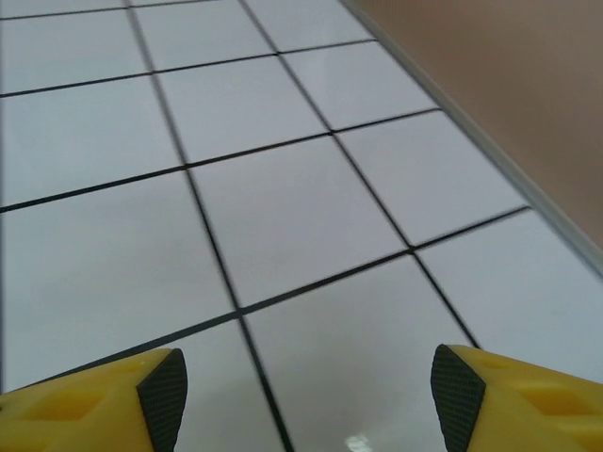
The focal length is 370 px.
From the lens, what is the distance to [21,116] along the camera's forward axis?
238 millimetres

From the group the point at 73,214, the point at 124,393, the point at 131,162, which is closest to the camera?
the point at 124,393

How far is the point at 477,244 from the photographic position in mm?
217

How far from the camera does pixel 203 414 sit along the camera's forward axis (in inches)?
6.00

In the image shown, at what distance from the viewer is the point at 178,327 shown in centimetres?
17.2

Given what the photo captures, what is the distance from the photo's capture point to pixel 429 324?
0.608 feet

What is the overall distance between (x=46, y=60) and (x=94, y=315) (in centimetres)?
21.4

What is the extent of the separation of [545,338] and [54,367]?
0.760 ft

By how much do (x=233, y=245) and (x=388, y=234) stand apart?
3.47 inches

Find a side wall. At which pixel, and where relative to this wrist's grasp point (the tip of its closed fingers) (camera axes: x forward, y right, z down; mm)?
(509, 85), offset (190, 158, -146)

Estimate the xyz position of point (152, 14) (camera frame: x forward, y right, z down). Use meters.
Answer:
(0.323, -0.131, -0.189)

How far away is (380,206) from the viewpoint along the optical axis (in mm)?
225

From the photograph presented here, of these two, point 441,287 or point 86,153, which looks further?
point 86,153

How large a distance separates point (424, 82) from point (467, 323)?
207mm

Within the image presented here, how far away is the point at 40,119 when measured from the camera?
23.8 cm

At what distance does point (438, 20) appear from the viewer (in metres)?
0.330

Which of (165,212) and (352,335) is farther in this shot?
(165,212)

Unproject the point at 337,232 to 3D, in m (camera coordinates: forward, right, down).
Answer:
(0.212, 0.021, 0.001)
